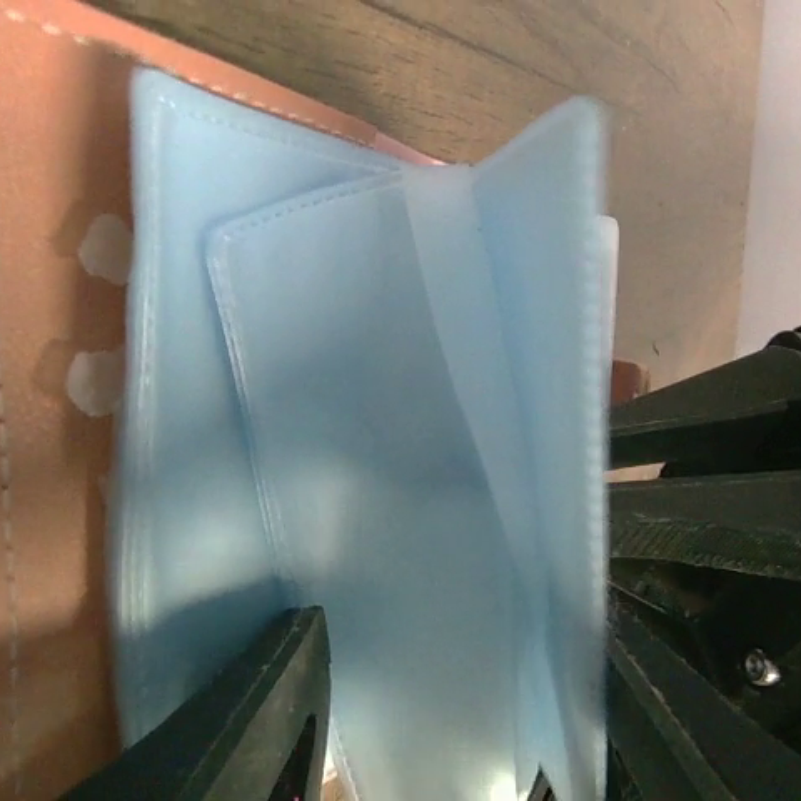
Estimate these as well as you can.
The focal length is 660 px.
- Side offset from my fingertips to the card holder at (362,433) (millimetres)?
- left by 13 mm
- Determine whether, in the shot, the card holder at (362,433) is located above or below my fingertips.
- above
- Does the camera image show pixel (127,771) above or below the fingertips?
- below
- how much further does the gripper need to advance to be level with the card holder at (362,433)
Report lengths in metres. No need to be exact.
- 0.01 m
